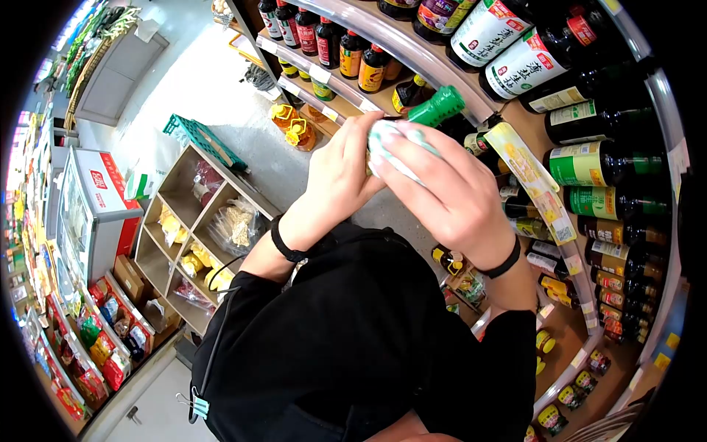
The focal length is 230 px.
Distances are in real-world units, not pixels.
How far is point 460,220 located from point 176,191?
117.3cm

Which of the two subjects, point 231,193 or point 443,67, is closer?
point 443,67

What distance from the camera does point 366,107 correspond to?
58.1 centimetres

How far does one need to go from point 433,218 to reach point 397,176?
1.84 inches

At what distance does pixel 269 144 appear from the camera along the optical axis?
1.512 m

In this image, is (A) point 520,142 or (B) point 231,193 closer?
(A) point 520,142

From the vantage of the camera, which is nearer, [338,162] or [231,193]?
[338,162]

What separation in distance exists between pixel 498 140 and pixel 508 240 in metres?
0.187

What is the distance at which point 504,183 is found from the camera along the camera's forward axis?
23.76 inches

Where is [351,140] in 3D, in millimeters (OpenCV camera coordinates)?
(0, -95, 245)

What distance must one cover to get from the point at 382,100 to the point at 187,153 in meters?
0.906

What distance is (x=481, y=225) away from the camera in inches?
6.74

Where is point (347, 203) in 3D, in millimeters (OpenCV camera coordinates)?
(-5, -26, 277)

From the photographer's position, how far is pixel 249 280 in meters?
0.337

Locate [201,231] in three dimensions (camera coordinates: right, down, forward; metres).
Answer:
(-0.651, 0.030, 0.828)

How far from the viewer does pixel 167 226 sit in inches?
33.20

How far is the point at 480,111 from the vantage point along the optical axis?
0.921 ft

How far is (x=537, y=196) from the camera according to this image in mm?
309

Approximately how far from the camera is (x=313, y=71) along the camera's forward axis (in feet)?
1.832

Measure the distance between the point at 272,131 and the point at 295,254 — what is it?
1.451 meters

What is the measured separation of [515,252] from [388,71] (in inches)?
20.57
